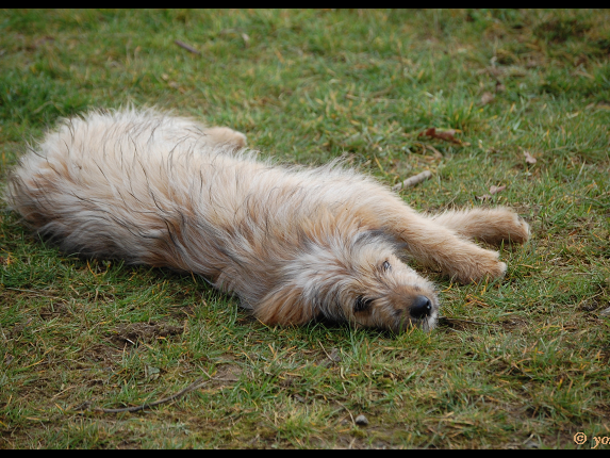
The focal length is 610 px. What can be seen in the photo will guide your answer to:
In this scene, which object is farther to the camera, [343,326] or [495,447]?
[343,326]

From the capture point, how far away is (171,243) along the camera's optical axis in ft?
13.9

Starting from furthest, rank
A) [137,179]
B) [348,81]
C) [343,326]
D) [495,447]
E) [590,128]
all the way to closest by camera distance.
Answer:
[348,81] → [590,128] → [137,179] → [343,326] → [495,447]

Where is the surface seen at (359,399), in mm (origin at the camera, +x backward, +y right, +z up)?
(-3203, 283, -892)

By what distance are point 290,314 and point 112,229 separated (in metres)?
1.56

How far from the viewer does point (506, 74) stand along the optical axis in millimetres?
6301

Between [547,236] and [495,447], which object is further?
[547,236]

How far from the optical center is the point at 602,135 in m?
5.26

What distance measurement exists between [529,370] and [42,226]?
3724mm

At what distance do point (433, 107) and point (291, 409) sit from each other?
355 centimetres

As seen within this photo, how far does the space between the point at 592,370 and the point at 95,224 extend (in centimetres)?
337

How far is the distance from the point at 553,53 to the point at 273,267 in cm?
431

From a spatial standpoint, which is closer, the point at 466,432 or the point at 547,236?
the point at 466,432

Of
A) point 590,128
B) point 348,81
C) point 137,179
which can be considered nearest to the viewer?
point 137,179

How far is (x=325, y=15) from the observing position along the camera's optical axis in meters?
7.43

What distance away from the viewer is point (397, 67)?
6537 millimetres

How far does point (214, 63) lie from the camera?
7022mm

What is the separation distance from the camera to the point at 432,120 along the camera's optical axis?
572 centimetres

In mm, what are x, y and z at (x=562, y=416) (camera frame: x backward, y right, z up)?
(-2944, 1231, -898)

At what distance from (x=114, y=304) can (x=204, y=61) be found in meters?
3.81

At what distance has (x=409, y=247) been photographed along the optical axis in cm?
413

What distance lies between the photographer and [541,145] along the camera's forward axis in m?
5.27

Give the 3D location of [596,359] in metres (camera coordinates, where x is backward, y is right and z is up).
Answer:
(-3.21, 1.52, -0.68)
